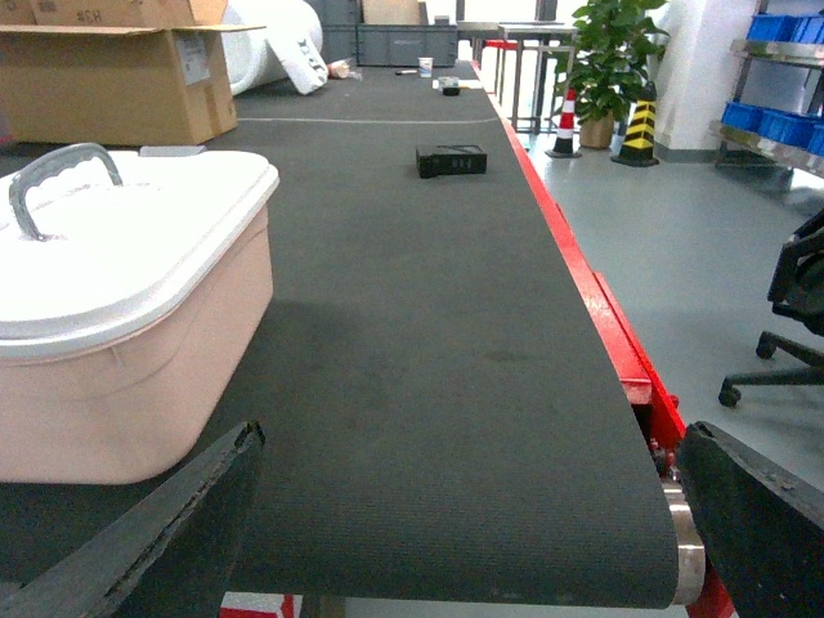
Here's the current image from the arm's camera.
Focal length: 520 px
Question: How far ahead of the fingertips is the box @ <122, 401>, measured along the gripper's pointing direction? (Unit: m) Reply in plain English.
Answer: Close to 0.160 metres.

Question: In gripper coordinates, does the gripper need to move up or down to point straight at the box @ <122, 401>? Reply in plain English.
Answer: Move the gripper down.

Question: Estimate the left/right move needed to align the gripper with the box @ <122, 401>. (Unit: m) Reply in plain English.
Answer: Best guess: 0.188 metres to the left.

